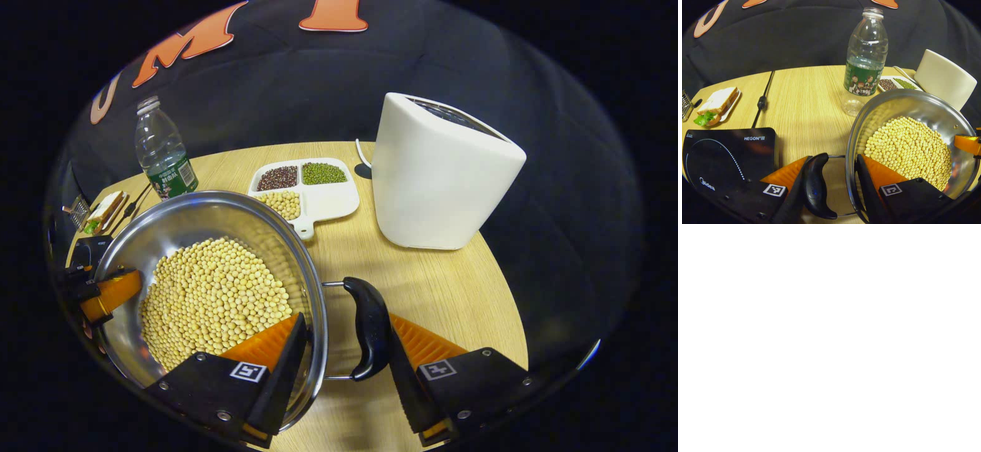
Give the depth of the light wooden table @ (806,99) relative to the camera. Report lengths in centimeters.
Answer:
I'd say 28.5 centimeters.
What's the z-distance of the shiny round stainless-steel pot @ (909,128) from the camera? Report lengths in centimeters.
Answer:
About 19.4 centimeters from the camera.
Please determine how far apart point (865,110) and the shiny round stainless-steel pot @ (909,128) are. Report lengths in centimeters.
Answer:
Straight line: 12.7 centimeters.
